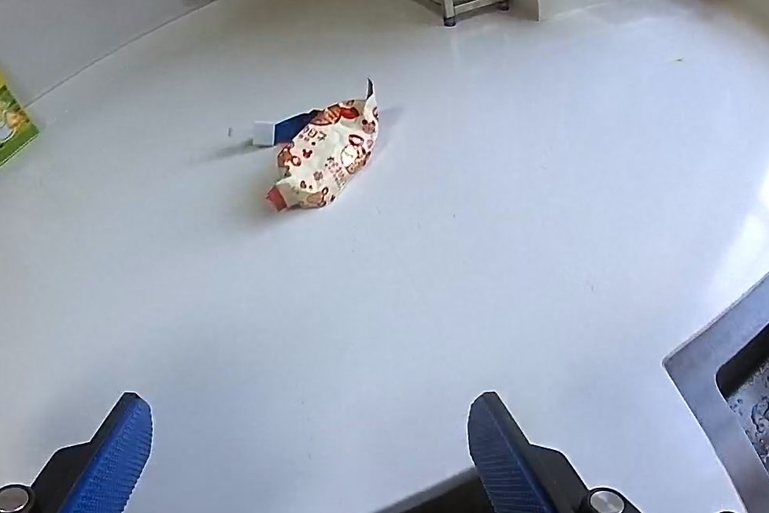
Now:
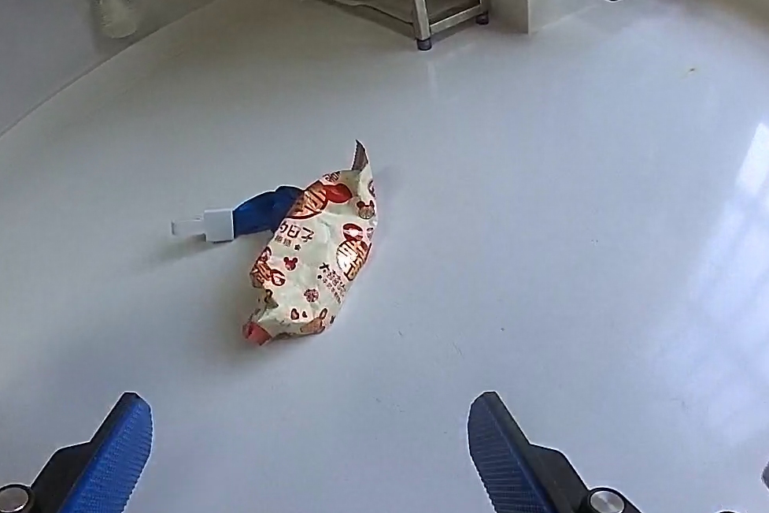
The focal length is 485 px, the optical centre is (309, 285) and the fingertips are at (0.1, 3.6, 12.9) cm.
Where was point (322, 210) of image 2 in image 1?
[335, 122]
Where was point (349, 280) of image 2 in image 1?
[349, 173]
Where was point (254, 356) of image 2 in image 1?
[271, 220]
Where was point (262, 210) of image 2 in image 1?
[296, 124]
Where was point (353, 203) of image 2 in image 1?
[359, 121]
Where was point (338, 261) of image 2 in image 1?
[342, 157]
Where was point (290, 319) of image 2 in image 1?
[299, 187]
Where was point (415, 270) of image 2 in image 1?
[405, 182]
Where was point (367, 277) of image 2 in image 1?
[364, 176]
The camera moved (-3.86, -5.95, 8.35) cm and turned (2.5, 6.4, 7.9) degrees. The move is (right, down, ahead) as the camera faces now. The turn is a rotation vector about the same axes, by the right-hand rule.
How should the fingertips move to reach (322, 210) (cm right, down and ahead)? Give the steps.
Same point in image 1: (335, 122)
Lens distortion: too large to triangulate
Depth by eye: about 23.9 cm
Right of the camera = (x - centre x) * depth / focal length = (322 - 309) * 23.9 / 485 = 0.6 cm
Down from the camera = (y - centre y) * depth / focal length = (210 - 285) * 23.9 / 485 = -3.7 cm
Offset = (right, down, depth) - fingertips = (0.6, -3.7, 23.9) - (0.1, 3.6, 12.9) = (0.5, -7.3, 11.0) cm
Is that point where the fingertips would close? no
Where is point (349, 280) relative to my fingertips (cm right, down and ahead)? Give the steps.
Same point in image 1: (349, 173)
Lens distortion: small
With the camera's turn undone = (349, 173) rotated by (-2.5, -6.4, -7.9) degrees = (281, 194)
Parallax in y = 194 - 280 = -86 px
Pixels from centre = 194 - 285 = -91 px
Depth = (focal length * move down - pixels from centre * move ahead) / parallax = (485 * (-5.95) - (-91) * 8.35) / (-86) = (-2885.75 - (-759.85)) / (-86) = -2125.9 / (-86) = 24.7 cm
Right of the camera = (x - centre x) * depth / focal length = (349 - 309) * 24.7 / 485 = 2.0 cm
Down from the camera = (y - centre y) * depth / focal length = (280 - 285) * 24.7 / 485 = -0.3 cm
Offset = (right, down, depth) - fingertips = (2.0, -0.3, 24.7) - (0.1, 3.6, 12.9) = (1.9, -3.9, 11.8) cm
Is that point where the fingertips would close? no
